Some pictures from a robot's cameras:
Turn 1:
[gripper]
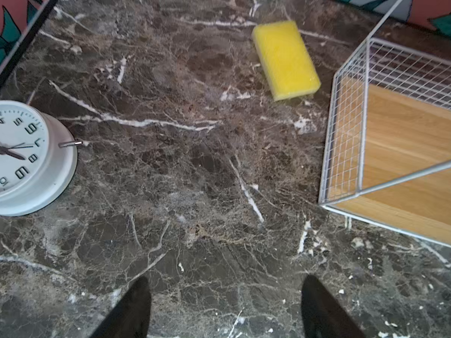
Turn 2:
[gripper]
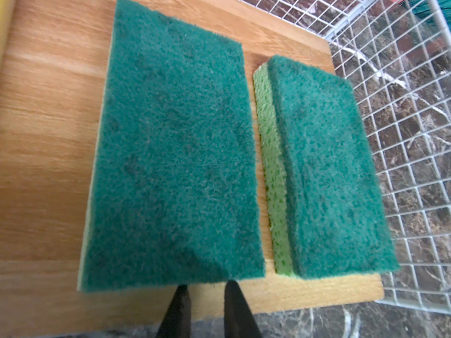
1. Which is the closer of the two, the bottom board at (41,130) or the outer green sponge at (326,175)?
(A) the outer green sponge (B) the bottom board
(B) the bottom board
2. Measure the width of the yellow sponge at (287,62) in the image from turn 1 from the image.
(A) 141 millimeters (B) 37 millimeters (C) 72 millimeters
(C) 72 millimeters
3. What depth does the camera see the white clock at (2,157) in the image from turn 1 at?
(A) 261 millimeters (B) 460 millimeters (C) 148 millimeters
(A) 261 millimeters
